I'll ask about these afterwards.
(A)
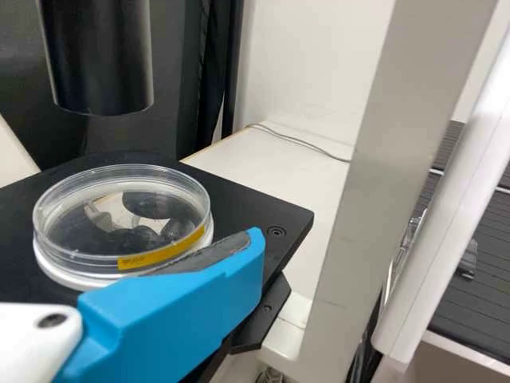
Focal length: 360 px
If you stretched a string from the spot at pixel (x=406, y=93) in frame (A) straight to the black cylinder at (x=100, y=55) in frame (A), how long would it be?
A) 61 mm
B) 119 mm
B
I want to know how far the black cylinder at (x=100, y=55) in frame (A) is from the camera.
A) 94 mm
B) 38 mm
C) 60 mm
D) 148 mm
D
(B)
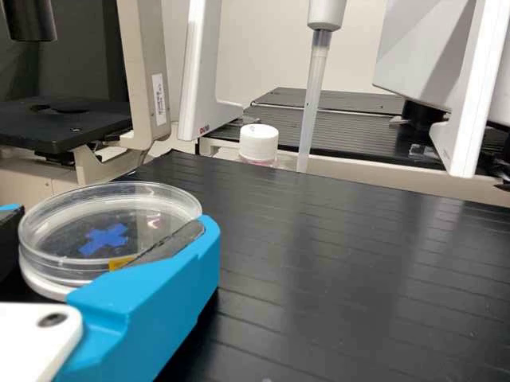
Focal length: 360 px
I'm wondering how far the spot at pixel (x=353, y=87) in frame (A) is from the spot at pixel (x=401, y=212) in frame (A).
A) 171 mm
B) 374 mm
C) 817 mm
C
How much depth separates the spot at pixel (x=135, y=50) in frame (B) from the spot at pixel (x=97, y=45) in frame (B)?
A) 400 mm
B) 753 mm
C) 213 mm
B
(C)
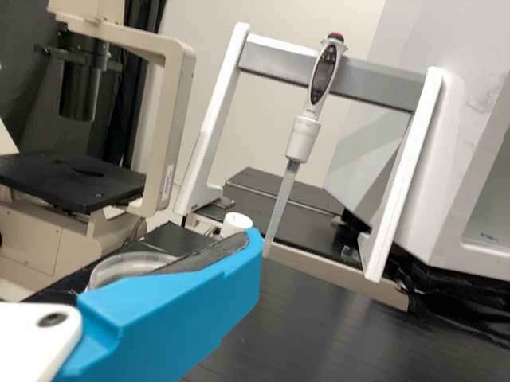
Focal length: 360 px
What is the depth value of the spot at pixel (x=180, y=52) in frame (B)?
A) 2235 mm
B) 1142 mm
B
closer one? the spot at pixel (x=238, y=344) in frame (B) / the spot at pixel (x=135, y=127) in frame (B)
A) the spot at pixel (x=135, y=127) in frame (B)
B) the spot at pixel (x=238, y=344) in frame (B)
B
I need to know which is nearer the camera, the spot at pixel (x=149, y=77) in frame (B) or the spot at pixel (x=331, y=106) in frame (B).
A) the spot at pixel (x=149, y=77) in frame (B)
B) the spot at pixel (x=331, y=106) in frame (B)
A
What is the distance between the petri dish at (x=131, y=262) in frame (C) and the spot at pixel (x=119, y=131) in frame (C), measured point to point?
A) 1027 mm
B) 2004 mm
A
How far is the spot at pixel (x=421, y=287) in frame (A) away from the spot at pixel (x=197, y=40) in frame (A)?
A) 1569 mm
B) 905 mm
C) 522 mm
B
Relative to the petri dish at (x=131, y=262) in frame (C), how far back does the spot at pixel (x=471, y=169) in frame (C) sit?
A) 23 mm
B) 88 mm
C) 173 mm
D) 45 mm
B
